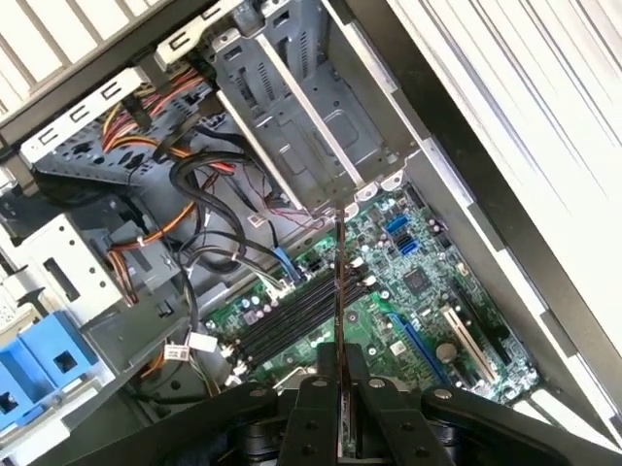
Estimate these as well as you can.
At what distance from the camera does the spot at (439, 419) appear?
104 mm.
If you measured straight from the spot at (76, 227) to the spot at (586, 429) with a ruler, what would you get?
That's roughly 408 mm.
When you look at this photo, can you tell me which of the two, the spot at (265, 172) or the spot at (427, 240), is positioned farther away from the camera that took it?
The spot at (427, 240) is farther.
